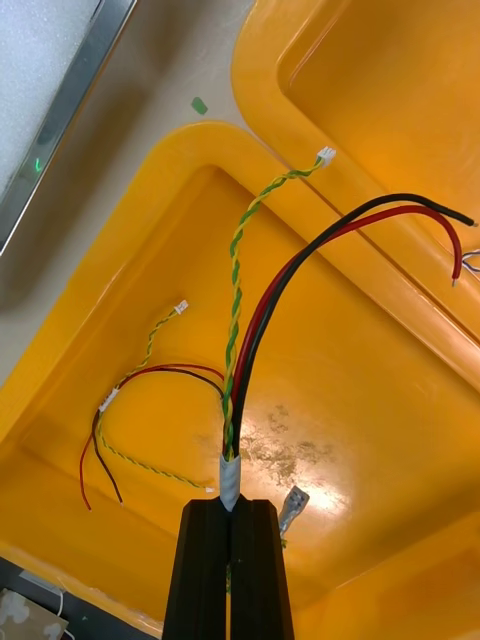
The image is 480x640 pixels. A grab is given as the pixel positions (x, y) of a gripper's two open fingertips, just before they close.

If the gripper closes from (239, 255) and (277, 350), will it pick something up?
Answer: No

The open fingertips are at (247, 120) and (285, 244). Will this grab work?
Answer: Yes

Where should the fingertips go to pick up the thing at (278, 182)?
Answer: [[257, 132], [298, 229]]

